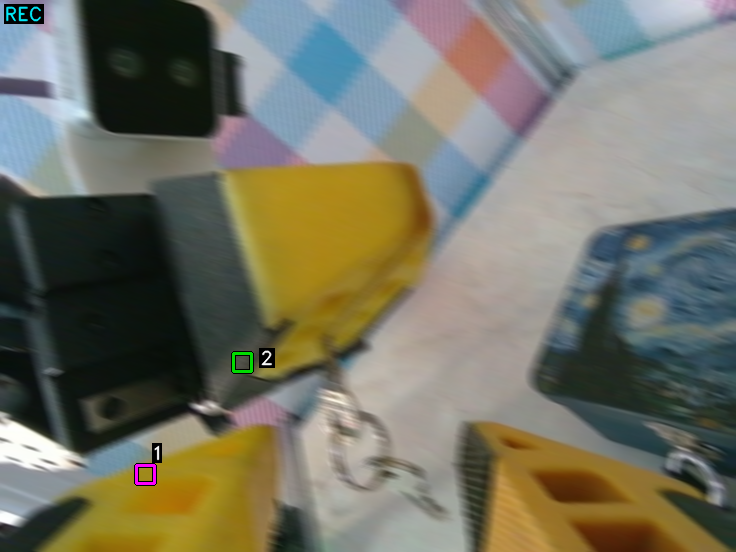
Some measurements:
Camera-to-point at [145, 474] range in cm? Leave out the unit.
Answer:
7
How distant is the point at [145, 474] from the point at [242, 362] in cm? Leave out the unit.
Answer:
3
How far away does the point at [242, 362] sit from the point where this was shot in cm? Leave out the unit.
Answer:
10
